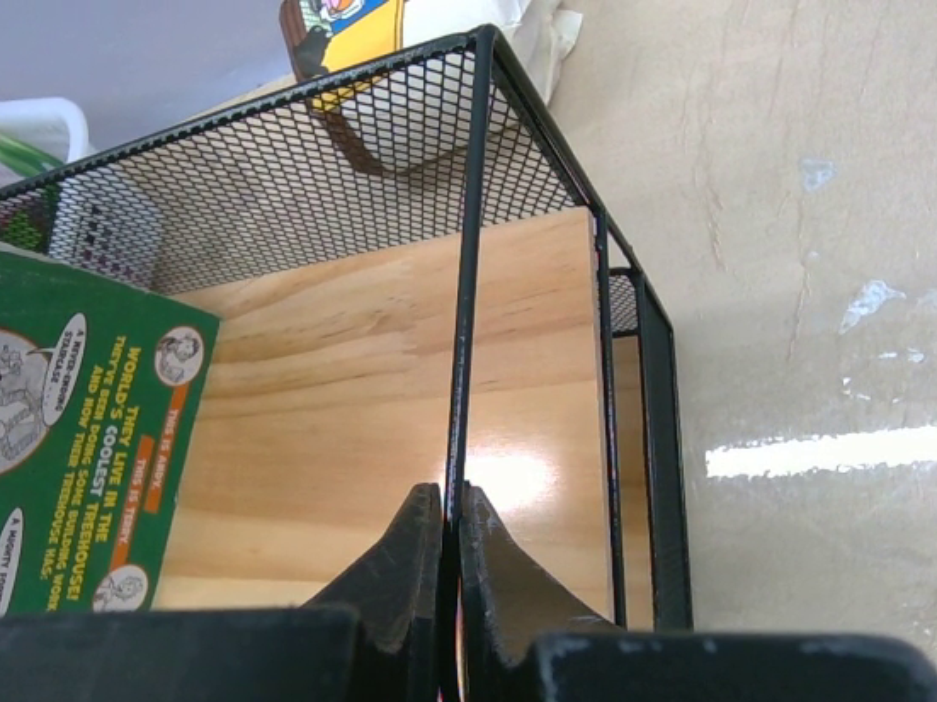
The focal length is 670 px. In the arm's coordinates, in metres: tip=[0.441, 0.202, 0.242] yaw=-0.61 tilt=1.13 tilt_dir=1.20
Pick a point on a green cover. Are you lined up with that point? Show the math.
Green cover: pixel (53, 378)
Spot straight below the gripper: (536, 511)
Offset right in the image ≈ -0.127 m
Offset up in the image ≈ 0.038 m
Image right, in the arm's axes = (cos(yaw), sin(yaw)) = (cos(-0.61), sin(-0.61)) = (0.820, -0.573)
Image up, in the arm's axes = (-sin(yaw), cos(yaw)) = (0.573, 0.820)
Move = offset right × image right + offset up × image up = -0.127 × (0.820, -0.573) + 0.038 × (0.573, 0.820) = (-0.082, 0.104) m
New position = tip + move = (0.441, 0.202) + (-0.082, 0.104) = (0.359, 0.306) m
Distance to move = √((-0.082)² + 0.104²) = 0.132 m
Lined up (within 0.02 m)? 0.132 ≥ 0.02, so no
